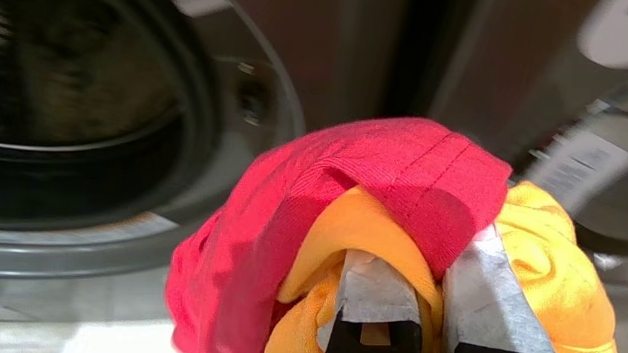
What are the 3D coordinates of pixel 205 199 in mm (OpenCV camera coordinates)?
(-103, 23, 484)

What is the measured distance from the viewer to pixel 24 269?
1.929 feet

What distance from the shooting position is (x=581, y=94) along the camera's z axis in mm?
275

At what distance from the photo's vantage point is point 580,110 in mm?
286

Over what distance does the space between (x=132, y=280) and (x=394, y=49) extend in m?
0.462

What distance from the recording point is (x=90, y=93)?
68.5 centimetres

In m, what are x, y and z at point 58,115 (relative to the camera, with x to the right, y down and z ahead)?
(-0.329, -0.078, 0.674)

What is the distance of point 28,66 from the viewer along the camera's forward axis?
2.290 feet

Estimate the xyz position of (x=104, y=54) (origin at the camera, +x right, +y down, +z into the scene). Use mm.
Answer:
(-282, -165, 705)

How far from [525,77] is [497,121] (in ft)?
0.147

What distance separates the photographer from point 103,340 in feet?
2.713

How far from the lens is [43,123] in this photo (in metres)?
0.670

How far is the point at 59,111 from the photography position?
676 mm

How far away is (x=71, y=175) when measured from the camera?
1.873 feet
